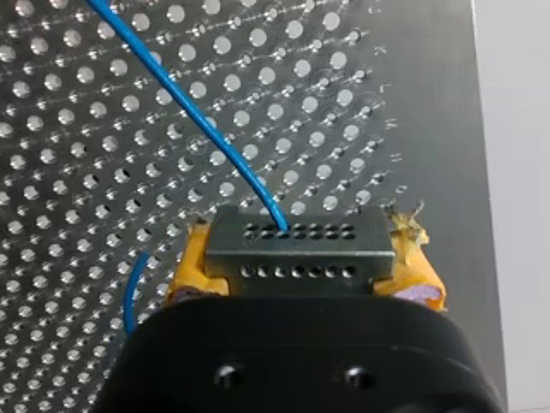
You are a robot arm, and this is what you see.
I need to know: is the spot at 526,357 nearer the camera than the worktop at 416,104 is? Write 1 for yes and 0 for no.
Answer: 0
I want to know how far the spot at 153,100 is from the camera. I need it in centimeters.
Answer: 31.1 centimeters, roughly.
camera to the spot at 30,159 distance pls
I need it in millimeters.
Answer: 322 millimeters.
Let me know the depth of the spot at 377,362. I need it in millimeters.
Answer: 77 millimeters from the camera.
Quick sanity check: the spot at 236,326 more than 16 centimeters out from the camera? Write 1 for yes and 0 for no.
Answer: 0
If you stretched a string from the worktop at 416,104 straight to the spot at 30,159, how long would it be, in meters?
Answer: It's about 0.235 meters.
